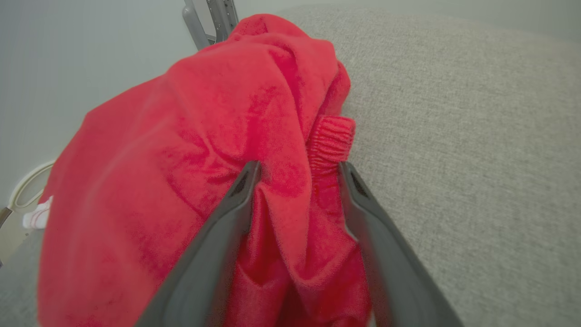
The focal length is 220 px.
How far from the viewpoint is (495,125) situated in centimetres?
13.3

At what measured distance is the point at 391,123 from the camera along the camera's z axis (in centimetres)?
14.2

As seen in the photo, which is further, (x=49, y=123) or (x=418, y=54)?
(x=49, y=123)

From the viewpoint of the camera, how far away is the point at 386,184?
0.118 metres

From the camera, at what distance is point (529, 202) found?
4.09 inches

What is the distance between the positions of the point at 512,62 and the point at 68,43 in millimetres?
639

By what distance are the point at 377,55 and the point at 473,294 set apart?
17.7cm

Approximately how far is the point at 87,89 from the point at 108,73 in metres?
0.052

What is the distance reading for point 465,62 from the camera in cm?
17.5

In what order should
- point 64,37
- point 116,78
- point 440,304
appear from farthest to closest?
point 116,78 > point 64,37 > point 440,304

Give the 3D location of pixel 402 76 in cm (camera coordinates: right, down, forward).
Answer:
(8.7, -6.1, 17.0)

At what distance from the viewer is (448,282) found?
0.293 ft

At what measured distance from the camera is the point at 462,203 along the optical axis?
0.353 feet

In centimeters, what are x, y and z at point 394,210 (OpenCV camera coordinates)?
(5.1, 2.8, 10.9)

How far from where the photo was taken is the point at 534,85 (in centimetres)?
15.3

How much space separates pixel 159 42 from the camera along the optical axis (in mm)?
547

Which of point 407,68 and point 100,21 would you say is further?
point 100,21

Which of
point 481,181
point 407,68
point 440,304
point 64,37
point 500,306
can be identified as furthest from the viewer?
point 64,37

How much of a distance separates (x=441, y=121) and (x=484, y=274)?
89 mm

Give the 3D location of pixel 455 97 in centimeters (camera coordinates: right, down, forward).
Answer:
(11.4, -4.0, 15.1)

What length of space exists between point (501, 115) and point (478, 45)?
9.5cm

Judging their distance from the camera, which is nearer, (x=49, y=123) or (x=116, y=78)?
(x=49, y=123)

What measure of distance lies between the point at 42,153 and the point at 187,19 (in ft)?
1.515
